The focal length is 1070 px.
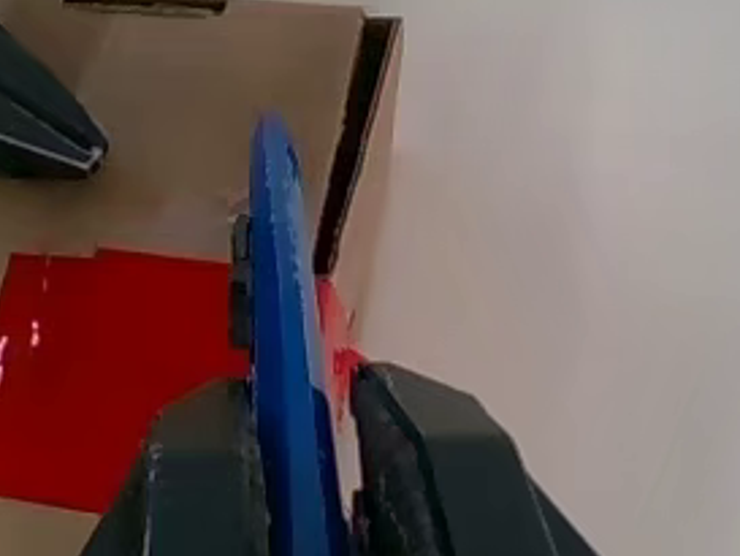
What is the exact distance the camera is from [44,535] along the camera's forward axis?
0.480 feet

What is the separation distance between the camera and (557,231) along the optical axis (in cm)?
25.9

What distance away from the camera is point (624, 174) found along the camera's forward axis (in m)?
0.263

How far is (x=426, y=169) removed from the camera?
26.7 cm

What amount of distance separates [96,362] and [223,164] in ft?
0.122

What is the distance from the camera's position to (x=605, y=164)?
264 millimetres

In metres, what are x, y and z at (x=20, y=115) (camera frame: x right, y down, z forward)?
(-0.054, -0.025, 0.162)

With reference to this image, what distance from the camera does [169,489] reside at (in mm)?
70

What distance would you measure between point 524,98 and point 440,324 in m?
0.061

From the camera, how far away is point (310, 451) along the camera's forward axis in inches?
3.17

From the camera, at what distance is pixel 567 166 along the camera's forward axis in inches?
10.42

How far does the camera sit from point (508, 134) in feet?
0.882

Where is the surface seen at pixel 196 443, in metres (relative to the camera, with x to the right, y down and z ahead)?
(-0.013, 0.012, 0.076)

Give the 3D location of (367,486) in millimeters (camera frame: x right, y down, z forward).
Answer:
(0, 16, 81)

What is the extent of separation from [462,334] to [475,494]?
0.594ft

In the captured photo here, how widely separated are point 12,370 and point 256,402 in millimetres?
85
